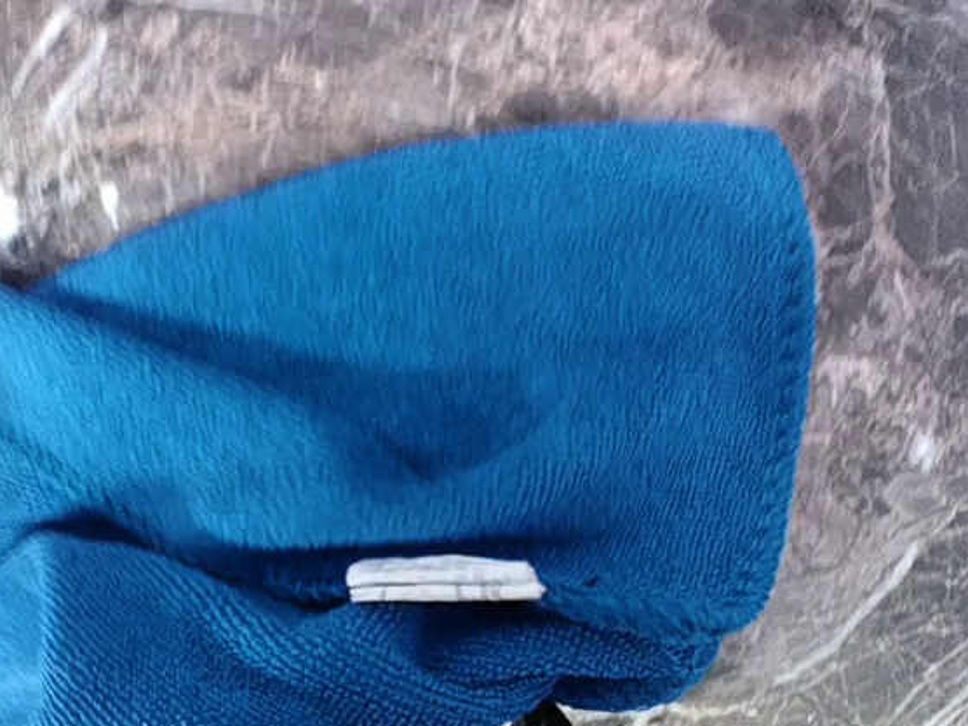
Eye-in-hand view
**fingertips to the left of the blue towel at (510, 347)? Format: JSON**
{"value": true}

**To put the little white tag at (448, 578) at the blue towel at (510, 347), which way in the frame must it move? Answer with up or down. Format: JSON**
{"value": "up"}

